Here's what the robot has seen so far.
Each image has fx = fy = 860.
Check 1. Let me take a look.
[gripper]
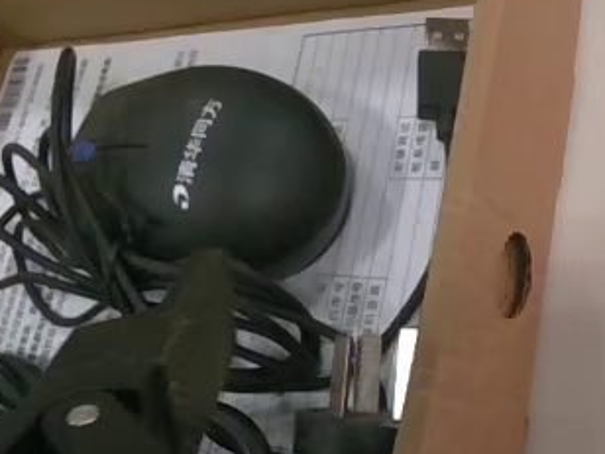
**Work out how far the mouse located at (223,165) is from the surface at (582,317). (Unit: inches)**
About 3.4 inches

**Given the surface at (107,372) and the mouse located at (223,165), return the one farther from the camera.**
The mouse located at (223,165)

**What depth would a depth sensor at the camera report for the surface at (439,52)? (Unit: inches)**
About 7.9 inches

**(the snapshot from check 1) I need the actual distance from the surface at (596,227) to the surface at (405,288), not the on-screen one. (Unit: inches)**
About 1.8 inches

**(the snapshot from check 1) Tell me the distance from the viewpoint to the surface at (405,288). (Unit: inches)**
About 7.8 inches

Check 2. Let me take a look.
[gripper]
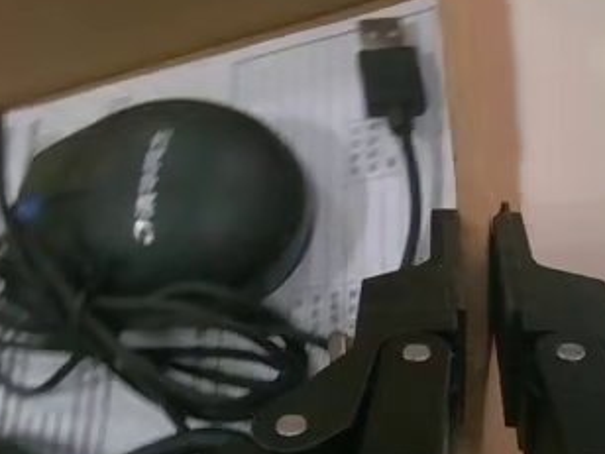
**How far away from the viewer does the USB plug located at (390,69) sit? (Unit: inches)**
About 8.1 inches

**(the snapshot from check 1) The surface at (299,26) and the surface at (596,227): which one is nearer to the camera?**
The surface at (596,227)

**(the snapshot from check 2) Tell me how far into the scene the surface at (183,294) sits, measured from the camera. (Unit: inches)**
About 8.3 inches

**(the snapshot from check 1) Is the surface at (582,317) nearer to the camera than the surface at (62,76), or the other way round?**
The surface at (582,317)

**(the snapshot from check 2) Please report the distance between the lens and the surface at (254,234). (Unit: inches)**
About 8.2 inches

